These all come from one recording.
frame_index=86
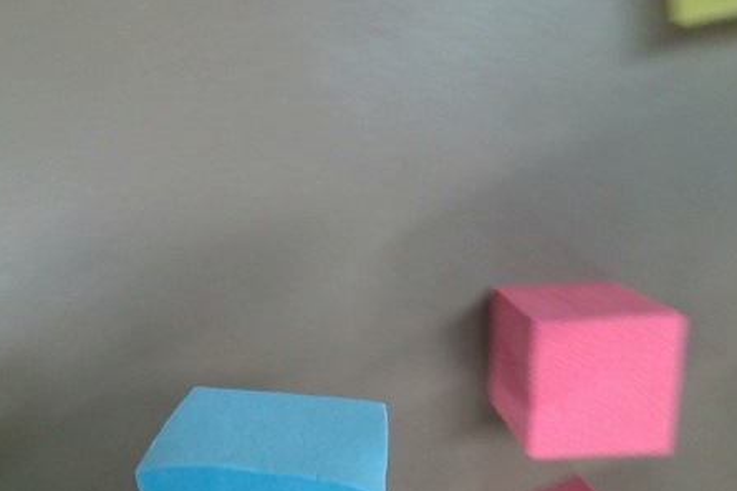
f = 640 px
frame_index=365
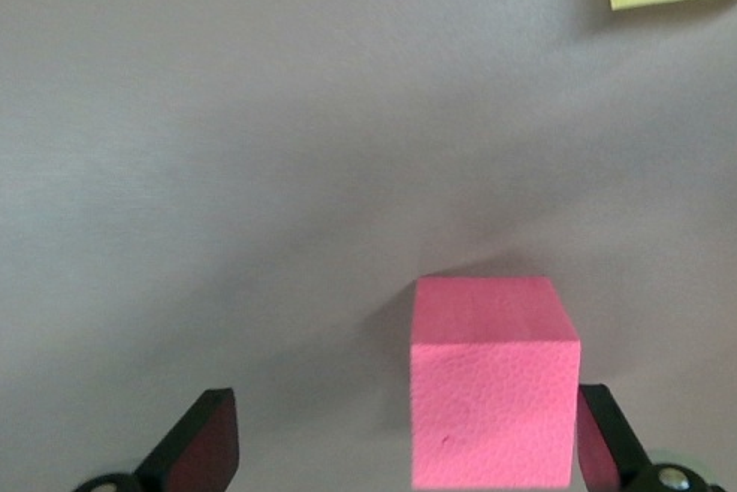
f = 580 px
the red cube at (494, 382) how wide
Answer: The red cube at (494, 382): about 0.061m.
